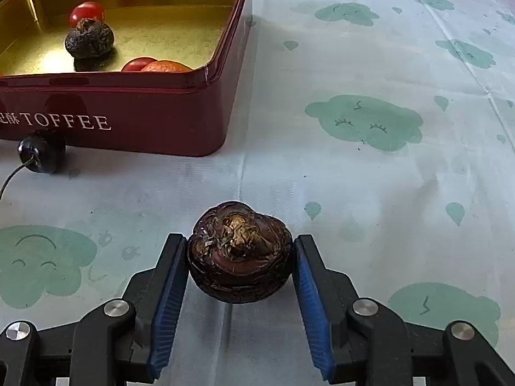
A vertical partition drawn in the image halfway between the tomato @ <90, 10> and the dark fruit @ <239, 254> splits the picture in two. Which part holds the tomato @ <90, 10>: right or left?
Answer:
Left.
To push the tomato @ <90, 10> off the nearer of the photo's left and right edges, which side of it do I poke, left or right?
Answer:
Right.
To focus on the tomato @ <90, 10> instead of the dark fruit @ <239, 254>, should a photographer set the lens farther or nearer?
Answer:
Farther.
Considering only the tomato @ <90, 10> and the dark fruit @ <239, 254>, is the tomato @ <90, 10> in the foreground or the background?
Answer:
The background.
